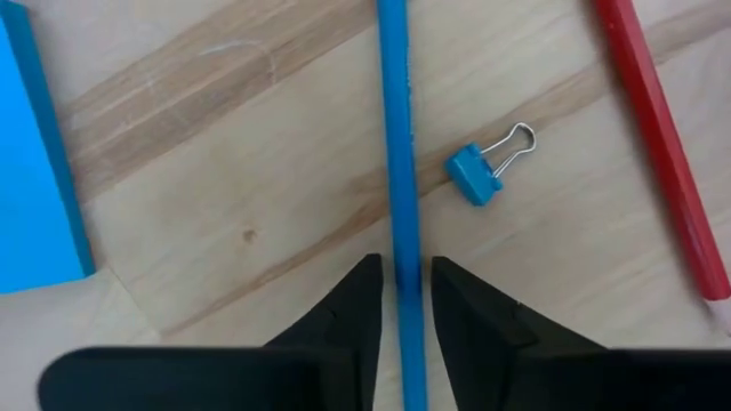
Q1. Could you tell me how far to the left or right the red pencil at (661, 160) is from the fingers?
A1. 6.8 cm right

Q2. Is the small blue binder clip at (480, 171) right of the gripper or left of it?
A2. Right

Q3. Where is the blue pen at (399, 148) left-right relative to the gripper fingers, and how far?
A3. 0.2 cm left

